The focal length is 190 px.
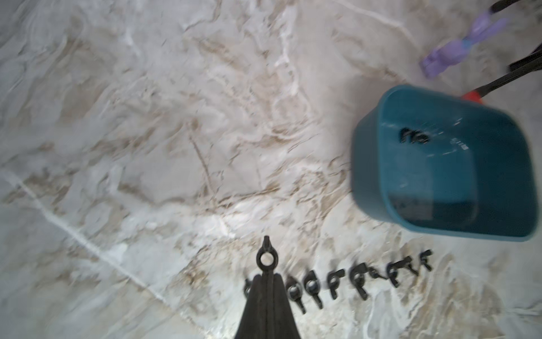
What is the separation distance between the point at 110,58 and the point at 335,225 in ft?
1.105

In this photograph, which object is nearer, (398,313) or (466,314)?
(398,313)

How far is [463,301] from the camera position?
27.4 cm

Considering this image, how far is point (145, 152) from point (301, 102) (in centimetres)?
20.9

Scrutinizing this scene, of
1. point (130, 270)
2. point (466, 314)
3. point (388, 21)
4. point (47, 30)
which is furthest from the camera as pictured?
point (388, 21)

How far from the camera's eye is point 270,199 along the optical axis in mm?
238

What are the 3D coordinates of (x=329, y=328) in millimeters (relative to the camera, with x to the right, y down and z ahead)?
(74, 170, 227)

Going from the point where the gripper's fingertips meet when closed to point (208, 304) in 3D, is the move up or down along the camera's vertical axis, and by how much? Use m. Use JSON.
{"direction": "down", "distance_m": 0.078}

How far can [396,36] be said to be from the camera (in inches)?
13.25

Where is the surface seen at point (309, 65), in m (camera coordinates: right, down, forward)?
(0.063, -0.156, 0.286)

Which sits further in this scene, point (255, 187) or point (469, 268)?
point (469, 268)

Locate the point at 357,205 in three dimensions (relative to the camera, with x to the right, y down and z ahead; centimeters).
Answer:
(12.4, 3.7, 26.2)

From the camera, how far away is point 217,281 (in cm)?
21.0

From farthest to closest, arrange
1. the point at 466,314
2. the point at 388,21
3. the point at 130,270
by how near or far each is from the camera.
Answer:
the point at 388,21
the point at 466,314
the point at 130,270

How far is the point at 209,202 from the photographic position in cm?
22.2

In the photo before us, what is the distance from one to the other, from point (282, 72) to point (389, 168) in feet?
0.672

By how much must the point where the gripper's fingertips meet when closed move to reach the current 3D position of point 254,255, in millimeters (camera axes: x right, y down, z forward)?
(-16, 36, 128)

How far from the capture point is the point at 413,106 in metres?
0.261

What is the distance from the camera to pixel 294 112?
10.51 inches

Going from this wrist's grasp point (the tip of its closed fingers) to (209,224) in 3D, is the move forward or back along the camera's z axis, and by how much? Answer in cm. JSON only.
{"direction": "forward", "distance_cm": 12.3}

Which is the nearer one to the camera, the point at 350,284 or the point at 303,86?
the point at 350,284

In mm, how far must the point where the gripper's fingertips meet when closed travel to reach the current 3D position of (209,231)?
139

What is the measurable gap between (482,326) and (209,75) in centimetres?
50.6

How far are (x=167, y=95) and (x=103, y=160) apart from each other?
0.098 m

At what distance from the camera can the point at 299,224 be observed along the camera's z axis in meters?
0.241

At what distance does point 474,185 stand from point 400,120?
151mm

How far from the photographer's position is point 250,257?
8.73 inches
